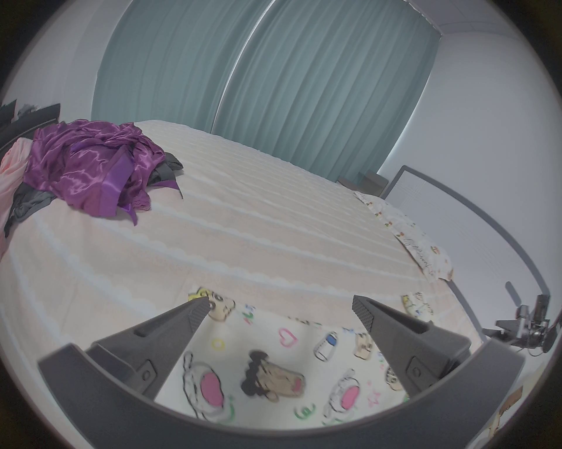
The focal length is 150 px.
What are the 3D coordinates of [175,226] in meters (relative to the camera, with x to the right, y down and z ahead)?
(-0.160, 0.003, 0.205)

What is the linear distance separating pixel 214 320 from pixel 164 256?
10.4 cm

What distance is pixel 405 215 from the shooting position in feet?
2.97

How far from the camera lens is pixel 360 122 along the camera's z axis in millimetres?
1145

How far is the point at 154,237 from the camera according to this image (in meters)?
0.17

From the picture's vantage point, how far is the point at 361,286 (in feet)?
0.86

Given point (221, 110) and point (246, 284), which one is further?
point (221, 110)

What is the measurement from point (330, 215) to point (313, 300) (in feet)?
1.16

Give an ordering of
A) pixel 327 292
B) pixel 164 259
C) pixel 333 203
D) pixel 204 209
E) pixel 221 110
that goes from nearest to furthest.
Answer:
pixel 164 259, pixel 327 292, pixel 204 209, pixel 333 203, pixel 221 110

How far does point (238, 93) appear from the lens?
95.0 centimetres

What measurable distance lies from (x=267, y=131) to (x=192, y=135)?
653 mm

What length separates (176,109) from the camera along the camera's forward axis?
36.48 inches

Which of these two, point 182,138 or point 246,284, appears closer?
point 246,284

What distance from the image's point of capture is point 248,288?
0.18 meters

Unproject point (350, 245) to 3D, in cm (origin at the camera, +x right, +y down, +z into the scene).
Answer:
(18.9, 5.5, 38.2)

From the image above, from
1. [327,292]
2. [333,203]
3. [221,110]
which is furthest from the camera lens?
[221,110]

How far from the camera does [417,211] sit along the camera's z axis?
34.72 inches

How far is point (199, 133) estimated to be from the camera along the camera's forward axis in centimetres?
80.1

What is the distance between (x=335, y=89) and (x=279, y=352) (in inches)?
62.94

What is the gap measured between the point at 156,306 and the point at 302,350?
0.16 meters

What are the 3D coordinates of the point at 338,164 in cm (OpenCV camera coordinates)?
(58.9, -60.4, 139.6)

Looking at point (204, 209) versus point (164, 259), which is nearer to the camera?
point (164, 259)

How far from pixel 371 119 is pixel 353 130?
22.6 cm
